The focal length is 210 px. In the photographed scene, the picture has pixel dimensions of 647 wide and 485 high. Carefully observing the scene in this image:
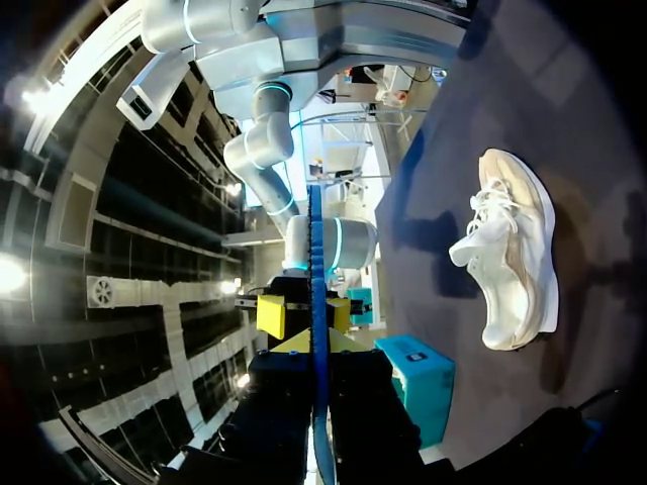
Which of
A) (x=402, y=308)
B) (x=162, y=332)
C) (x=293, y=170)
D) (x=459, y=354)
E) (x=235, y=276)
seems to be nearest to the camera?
(x=459, y=354)

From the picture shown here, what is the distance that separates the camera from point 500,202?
19.0cm

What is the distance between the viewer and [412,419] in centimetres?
37.4

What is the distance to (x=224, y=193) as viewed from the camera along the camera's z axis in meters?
6.02

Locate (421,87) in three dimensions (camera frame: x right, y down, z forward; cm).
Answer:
(95.2, -153.2, 145.1)

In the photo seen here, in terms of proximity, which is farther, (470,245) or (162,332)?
(162,332)

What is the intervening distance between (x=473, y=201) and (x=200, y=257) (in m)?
5.97

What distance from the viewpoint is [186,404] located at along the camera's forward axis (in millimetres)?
3416

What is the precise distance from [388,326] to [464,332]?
66.1 centimetres

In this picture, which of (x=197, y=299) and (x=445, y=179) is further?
(x=197, y=299)

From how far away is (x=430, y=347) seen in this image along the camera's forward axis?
55.1 centimetres

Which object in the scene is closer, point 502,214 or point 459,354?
point 502,214

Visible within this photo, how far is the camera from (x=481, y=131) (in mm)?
267

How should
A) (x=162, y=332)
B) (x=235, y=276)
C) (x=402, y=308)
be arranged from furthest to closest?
(x=235, y=276) > (x=162, y=332) > (x=402, y=308)

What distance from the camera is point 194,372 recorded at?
410.9 cm

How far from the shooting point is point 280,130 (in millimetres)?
479

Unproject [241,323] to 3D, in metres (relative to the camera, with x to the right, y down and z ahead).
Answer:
(-2.729, 2.595, 6.587)

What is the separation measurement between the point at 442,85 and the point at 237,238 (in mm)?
6539

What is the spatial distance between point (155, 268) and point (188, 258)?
1.12 meters

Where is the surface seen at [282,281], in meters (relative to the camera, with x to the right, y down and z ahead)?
(-0.044, 0.038, 0.236)

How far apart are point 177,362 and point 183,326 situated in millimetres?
928

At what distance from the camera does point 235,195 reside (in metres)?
6.61

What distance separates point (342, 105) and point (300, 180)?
213.0 cm
